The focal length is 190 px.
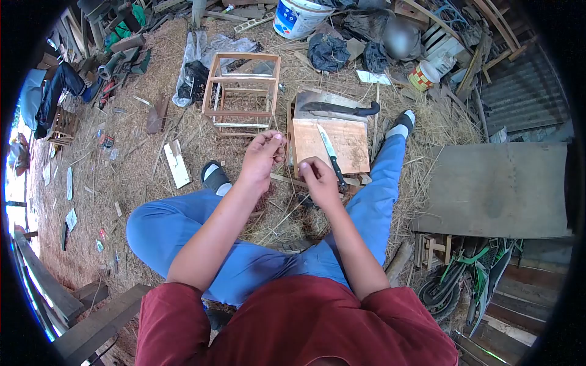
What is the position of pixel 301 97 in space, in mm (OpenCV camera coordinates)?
(29, -319, 629)

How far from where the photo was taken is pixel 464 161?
73.4 cm

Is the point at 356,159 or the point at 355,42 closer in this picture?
the point at 356,159

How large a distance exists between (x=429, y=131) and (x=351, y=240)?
937 mm

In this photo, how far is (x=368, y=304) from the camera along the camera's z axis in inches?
12.61

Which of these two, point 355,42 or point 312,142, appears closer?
point 312,142

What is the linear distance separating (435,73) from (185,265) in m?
1.627

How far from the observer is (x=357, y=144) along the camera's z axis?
650mm

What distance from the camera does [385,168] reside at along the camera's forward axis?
69.6 cm

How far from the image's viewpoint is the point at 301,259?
0.466 meters

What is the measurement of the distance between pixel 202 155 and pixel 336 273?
723mm

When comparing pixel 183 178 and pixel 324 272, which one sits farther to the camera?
pixel 183 178

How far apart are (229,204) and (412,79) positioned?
1.346m

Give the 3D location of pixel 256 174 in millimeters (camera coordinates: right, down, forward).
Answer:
(-72, -22, 354)

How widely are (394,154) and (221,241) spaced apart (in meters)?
0.774

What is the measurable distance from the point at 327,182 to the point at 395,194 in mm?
365

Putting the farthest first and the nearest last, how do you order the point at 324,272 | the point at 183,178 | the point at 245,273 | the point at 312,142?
the point at 183,178, the point at 312,142, the point at 324,272, the point at 245,273

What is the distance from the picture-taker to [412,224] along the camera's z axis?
2.931ft

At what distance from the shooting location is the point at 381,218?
1.834 ft

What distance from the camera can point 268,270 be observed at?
0.414 m

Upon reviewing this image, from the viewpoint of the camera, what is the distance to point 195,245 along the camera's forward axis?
0.283 metres

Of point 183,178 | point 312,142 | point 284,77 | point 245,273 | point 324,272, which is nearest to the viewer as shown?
point 245,273

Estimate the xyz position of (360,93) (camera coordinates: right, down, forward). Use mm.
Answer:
(368, -506, 900)
